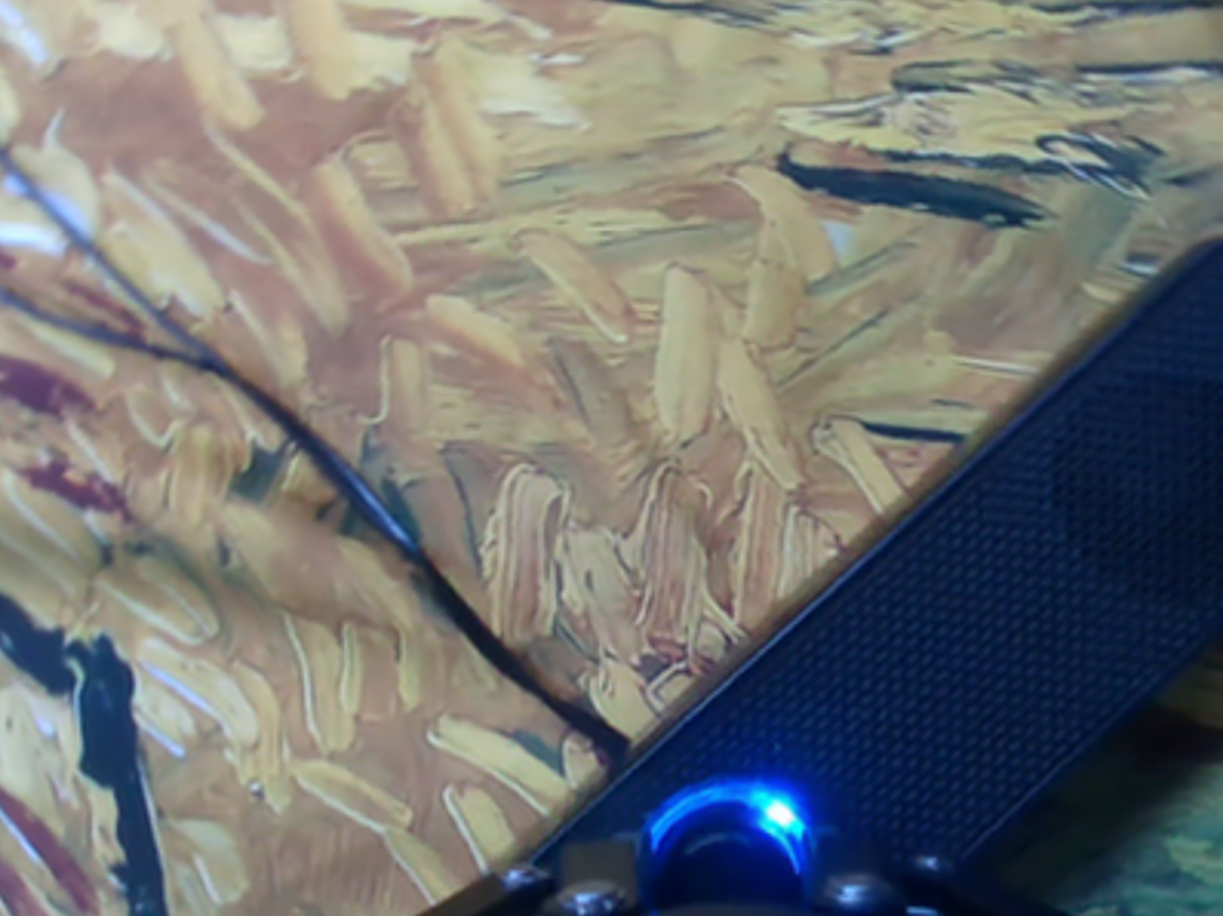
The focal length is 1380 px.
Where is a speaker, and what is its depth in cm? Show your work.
Location: (1104, 536)
Opposite edges: (882, 538), (1081, 756)
Span in the image = √((1081 − 882)² + (756 − 538)²) = 295 px
Physical span ≈ 5.6 cm
Depth = focal length × physical span ÷ span in the image = 1380 × 5.6 ÷ 295 = 26.2 cm
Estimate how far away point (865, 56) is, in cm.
32.0
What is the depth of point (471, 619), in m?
0.312
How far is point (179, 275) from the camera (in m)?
0.314
